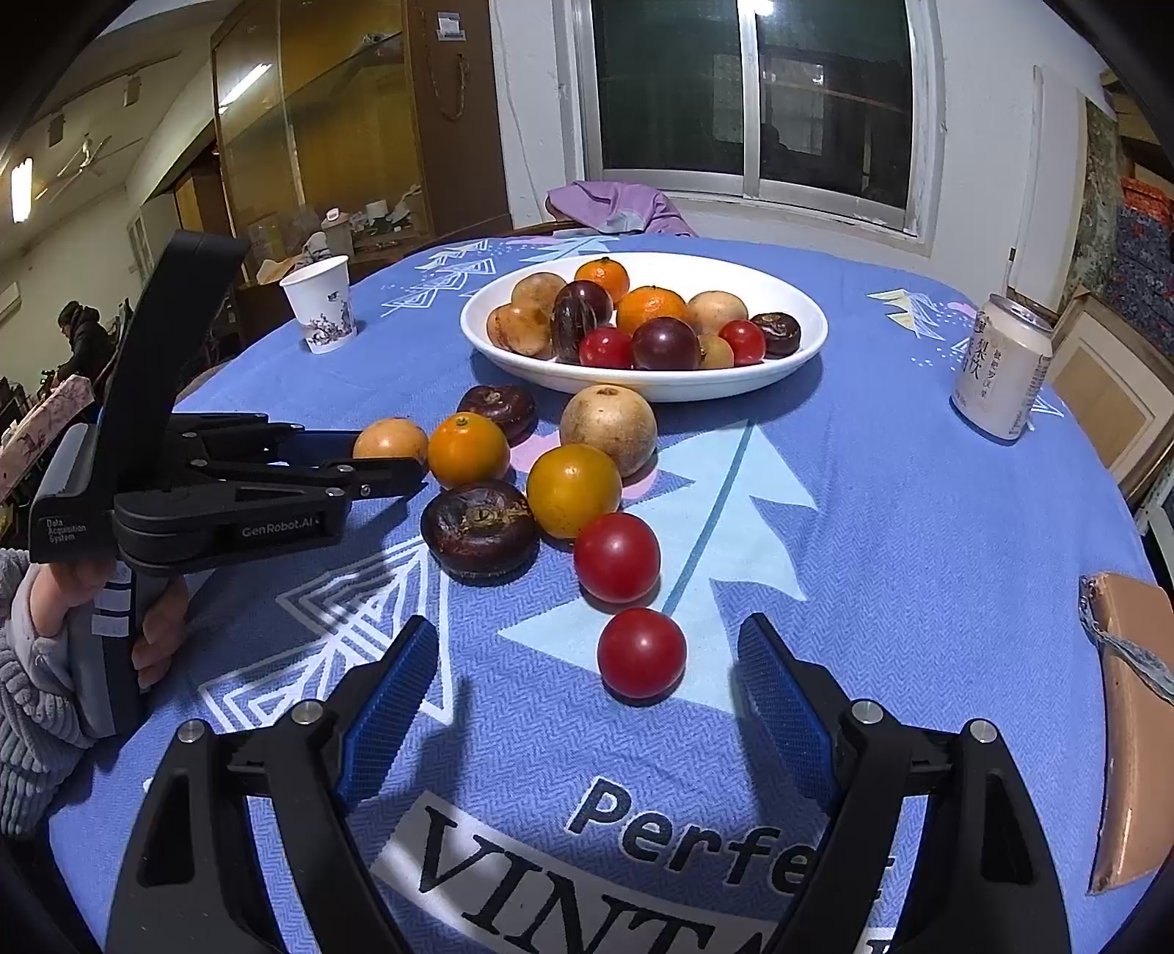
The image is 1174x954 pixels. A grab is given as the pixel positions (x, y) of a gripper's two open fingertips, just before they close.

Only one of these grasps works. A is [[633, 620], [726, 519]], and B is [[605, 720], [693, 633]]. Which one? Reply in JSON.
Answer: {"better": "B", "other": "finger_hits_object"}

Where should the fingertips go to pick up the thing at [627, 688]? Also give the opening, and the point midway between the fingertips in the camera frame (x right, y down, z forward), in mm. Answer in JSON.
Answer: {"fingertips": [[565, 659], [718, 667]], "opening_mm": 49, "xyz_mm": [16, 52, 137]}

